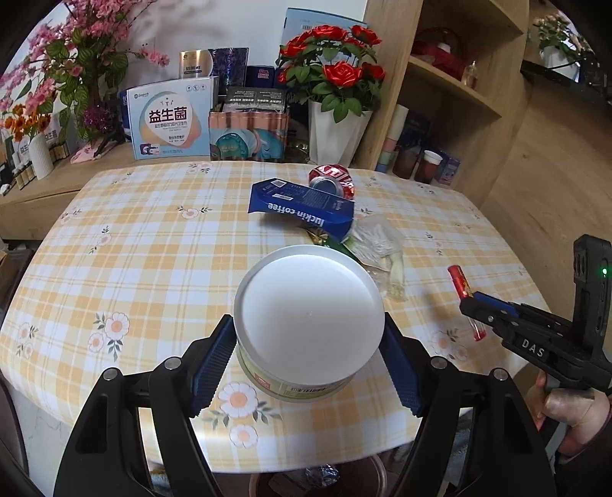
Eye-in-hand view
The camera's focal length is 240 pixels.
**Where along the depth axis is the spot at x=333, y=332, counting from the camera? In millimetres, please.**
About 97 mm

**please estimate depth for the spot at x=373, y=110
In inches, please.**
About 21.2 in

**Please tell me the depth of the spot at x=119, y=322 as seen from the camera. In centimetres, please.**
About 21.3 cm

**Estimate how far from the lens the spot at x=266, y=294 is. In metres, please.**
About 0.106 m

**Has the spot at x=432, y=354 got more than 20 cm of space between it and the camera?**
Yes

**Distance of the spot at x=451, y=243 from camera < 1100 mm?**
Yes

